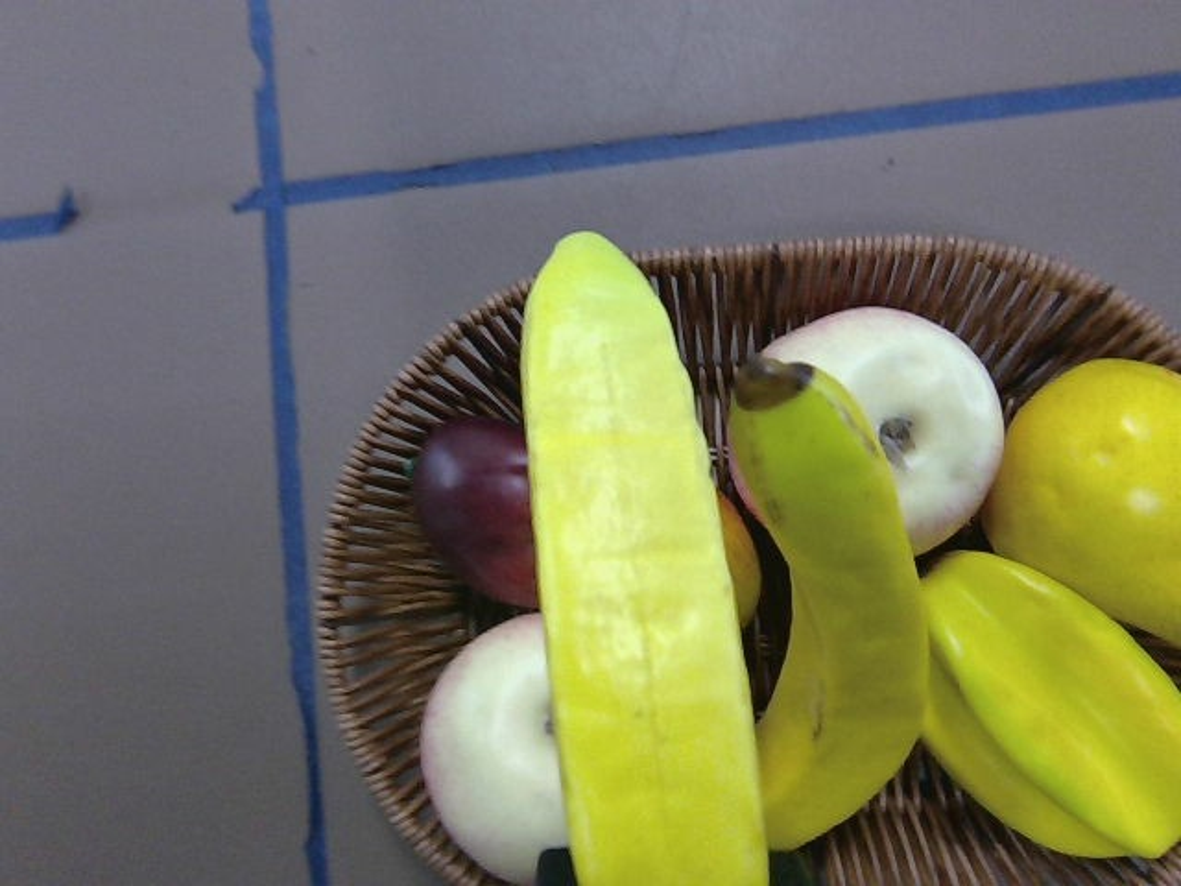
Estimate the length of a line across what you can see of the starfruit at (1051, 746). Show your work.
Physical span ~ 7.9 cm
Edges: (1051, 580), (1051, 850)
Apparent span = 850 - 580 = 270 px
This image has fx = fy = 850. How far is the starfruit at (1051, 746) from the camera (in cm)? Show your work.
Depth = focal length * physical span / apparent span = 850 * 7.9 / 270 = 24.9 cm
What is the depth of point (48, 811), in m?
0.338
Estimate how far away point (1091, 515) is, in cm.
23.8
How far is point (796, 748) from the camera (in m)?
0.150
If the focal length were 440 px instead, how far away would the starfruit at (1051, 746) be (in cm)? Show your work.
Depth = focal length * physical span / apparent span = 440 * 7.9 / 270 = 12.9 cm
